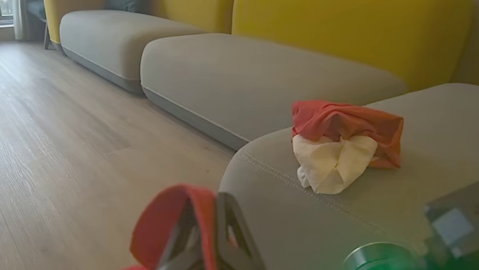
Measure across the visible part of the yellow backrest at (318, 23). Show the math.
True size: about 111.7 cm
Edge pixels: (234, 14), (464, 41)
Size in the image = sqrt((464 - 234)^2 + (41 - 14)^2) = 232 px
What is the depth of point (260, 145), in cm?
73.0
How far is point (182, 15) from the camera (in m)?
2.296
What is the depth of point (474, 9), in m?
1.459
